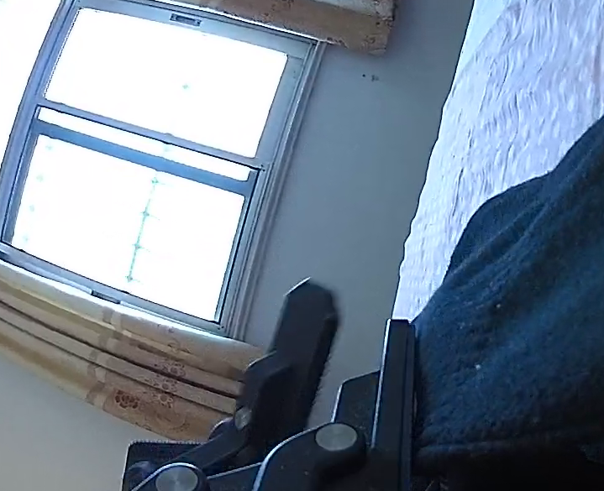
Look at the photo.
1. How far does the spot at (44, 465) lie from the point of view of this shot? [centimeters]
approx. 156.2 cm
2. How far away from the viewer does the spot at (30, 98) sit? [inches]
approx. 62.6 in
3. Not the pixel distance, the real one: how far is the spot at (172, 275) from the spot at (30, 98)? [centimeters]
approx. 80.9 cm
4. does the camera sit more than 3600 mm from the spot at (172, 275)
no
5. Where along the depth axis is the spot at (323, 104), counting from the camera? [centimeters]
approx. 147.3 cm
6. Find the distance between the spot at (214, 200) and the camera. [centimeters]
approx. 157.7 cm
